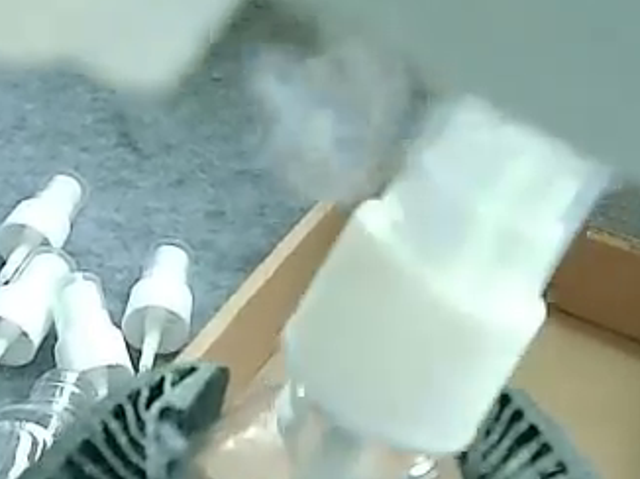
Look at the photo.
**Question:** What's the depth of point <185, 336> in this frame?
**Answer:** Point <185, 336> has a depth from the camera of 12.1 inches.

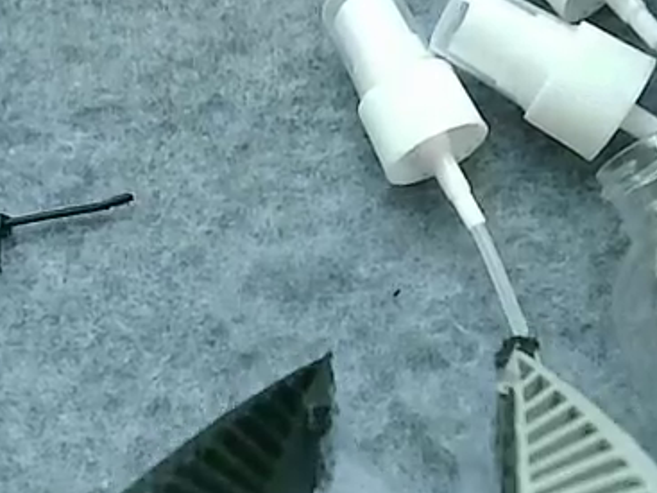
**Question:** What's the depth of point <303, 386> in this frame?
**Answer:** Point <303, 386> has a depth from the camera of 5.1 inches.

